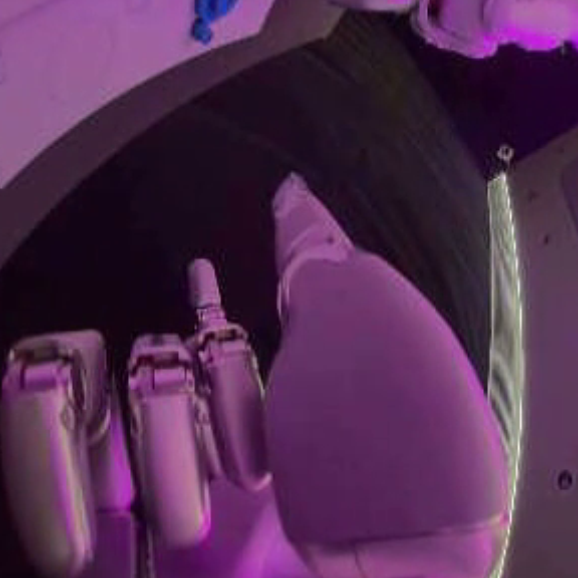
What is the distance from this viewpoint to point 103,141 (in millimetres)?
263

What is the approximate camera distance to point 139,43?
19.6cm

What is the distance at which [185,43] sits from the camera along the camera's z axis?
0.838ft

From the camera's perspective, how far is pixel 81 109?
18.7 cm

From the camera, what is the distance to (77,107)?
0.181 m

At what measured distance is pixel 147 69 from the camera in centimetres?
23.5

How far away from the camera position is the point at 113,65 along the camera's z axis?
0.187 m

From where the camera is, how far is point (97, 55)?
0.531ft

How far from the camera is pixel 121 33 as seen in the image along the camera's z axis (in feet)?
0.550
